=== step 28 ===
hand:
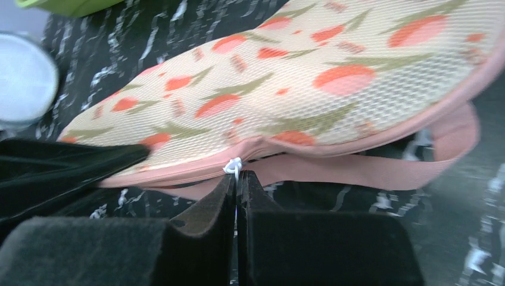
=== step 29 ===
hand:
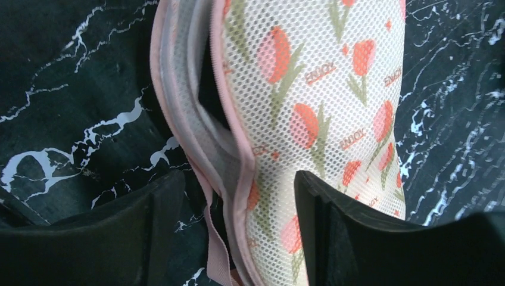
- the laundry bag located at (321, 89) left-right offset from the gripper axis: Right 51 millimeters.
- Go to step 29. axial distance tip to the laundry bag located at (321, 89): 43 millimeters.
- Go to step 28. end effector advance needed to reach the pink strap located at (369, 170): 33 millimeters.
